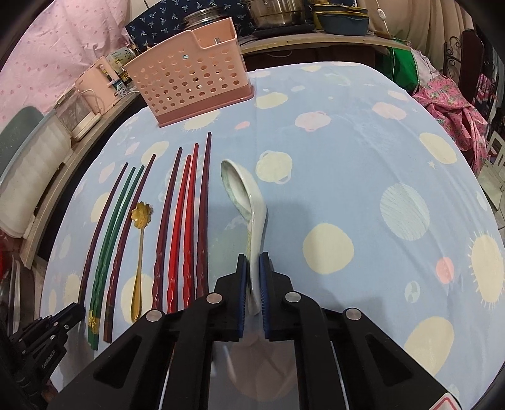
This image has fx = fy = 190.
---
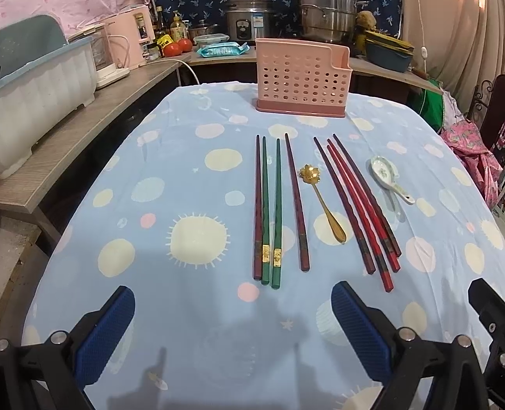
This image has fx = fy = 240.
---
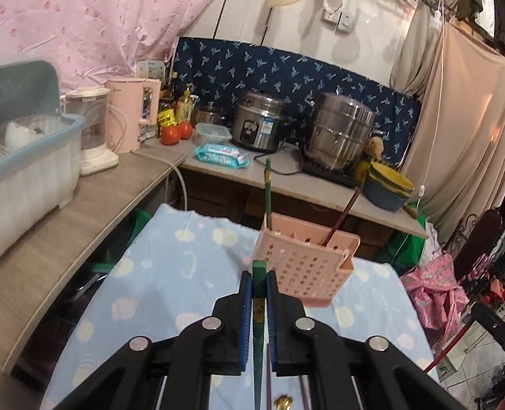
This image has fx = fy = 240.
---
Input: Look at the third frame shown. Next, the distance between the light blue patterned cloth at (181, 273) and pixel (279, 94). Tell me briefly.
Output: Straight line: 1108 mm.
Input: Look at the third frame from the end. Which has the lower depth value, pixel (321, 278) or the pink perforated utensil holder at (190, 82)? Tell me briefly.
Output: Pixel (321, 278), by the look of it.
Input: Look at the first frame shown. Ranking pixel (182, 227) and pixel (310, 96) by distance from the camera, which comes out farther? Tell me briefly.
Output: It would be pixel (310, 96).
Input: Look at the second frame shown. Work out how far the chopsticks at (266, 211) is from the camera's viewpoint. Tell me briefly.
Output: Estimated at 266 mm.
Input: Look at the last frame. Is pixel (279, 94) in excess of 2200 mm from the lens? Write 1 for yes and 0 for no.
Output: 0
